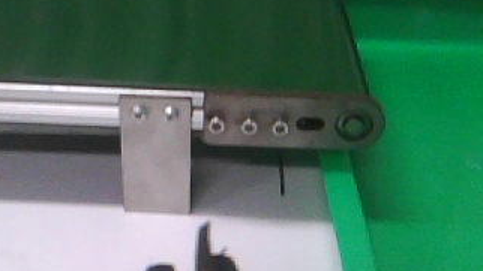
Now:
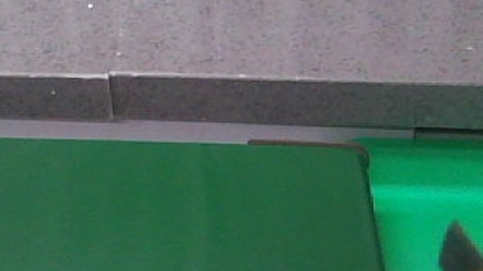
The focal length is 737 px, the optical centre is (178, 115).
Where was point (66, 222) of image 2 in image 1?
[8, 16]
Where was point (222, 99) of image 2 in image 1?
out of view
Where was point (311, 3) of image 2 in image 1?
out of view
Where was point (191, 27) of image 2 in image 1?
out of view
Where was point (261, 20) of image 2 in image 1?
out of view
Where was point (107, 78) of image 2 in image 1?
out of view
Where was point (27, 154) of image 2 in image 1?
out of view
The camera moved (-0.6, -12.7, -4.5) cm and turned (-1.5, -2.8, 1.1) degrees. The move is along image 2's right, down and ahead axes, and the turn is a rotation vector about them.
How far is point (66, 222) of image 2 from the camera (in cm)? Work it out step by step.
Match in image 1: (8, 16)
Lens distortion: small
With the camera's turn undone = (8, 16) rotated by (1.5, 2.8, -1.1) degrees = (43, 0)
Disparity in y = 0 - 222 = -222 px
Pixels from centre = 0 - 115 = -115 px
Depth = (focal length * move down - pixels from centre * move ahead) / disparity = (737 * (-12.7) - (-115) * (-4.5)) / (-222) = (-9359.9 - 517.5) / (-222) = -9877.4 / (-222) = 44.5 cm
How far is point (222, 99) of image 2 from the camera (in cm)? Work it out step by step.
Match in image 1: out of view, so can't triangulate
Estimated depth: about 53.7 cm
